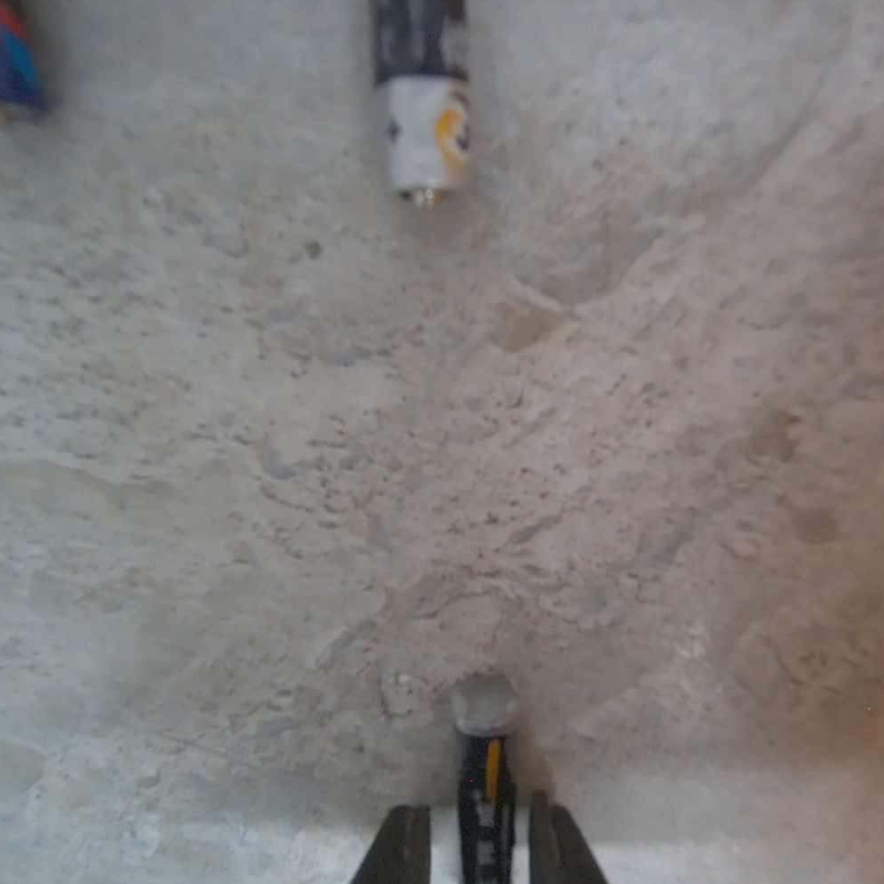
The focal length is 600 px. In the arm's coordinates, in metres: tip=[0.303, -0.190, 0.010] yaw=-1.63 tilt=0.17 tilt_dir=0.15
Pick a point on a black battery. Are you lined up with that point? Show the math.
Black battery: pixel (484, 760)
Where the gripper would land: (486, 820)
Offset right in the image ≈ 0.000 m
Offset up in the image ≈ 0.016 m
Image right, in the arm's axes = (cos(yaw), sin(yaw)) = (cos(-1.63), sin(-1.63)) = (-0.059, -0.998)
Image up, in the arm's axes = (-sin(yaw), cos(yaw)) = (0.998, -0.059)
Move = offset right × image right + offset up × image up = 0.000 × (-0.059, -0.998) + 0.016 × (0.998, -0.059) = (0.016, -0.001) m
New position = tip + move = (0.303, -0.190) + (0.016, -0.001) = (0.319, -0.191) m
Length of the move = √(0.016² + (-0.001)²) = 0.016 m
Lined up (within 0.02 m)? 0.016 < 0.02, so yes
